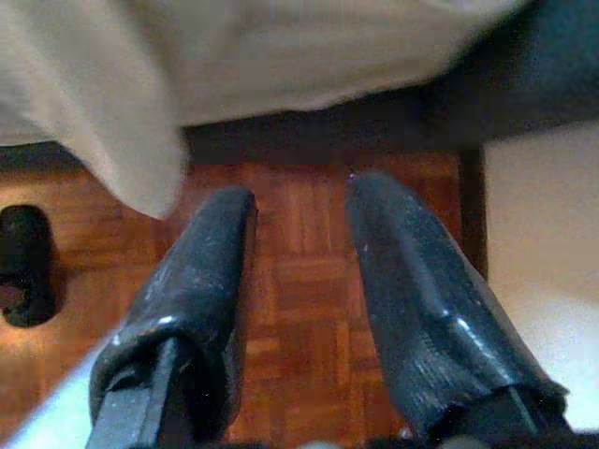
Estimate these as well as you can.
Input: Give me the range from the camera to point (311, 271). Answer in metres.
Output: 0.692 metres
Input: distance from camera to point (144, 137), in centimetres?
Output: 20.3 centimetres
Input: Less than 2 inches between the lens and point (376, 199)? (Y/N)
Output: N
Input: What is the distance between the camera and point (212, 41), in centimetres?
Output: 20.8 centimetres
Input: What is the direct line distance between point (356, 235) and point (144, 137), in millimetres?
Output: 156 millimetres
